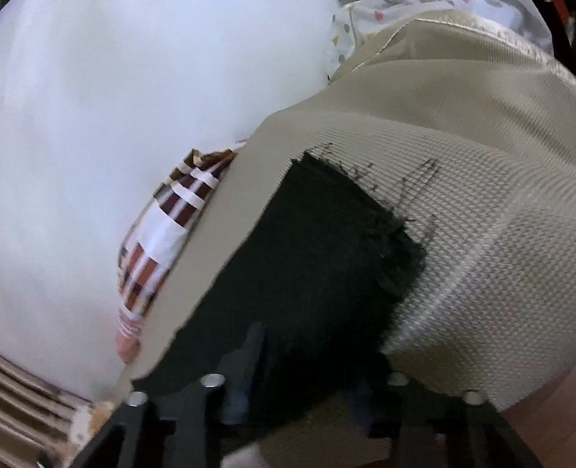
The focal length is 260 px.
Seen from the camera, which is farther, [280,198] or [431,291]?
[280,198]

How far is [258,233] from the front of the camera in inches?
9.34

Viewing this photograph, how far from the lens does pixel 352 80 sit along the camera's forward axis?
13.34 inches

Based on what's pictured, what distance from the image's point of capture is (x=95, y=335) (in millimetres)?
818

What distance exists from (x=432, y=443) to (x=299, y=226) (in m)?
0.160

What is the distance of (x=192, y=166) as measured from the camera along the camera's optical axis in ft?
2.134

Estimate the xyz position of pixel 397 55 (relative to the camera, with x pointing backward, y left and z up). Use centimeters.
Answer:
(-29.7, -15.3, 27.0)

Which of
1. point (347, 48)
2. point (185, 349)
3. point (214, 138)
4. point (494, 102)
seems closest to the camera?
point (494, 102)

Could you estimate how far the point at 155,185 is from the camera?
677mm

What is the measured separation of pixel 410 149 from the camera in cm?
14.5

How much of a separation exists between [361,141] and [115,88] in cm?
70.6

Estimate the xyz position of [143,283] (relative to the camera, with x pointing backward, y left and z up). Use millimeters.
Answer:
(-571, 360, -113)

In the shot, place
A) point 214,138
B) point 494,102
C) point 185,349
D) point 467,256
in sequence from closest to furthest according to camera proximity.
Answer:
point 467,256
point 494,102
point 185,349
point 214,138

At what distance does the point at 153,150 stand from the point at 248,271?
1.956 feet

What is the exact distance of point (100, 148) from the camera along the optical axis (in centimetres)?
58.0

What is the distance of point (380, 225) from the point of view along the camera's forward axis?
0.127m

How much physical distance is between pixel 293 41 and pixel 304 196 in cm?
63.3

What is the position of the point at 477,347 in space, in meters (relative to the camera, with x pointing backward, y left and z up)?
(-0.074, -0.073, -0.042)

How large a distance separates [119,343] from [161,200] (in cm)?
44.5

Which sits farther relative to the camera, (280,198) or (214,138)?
(214,138)

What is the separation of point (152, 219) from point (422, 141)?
0.623 metres

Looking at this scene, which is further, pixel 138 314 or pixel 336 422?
pixel 138 314

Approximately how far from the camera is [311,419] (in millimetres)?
112
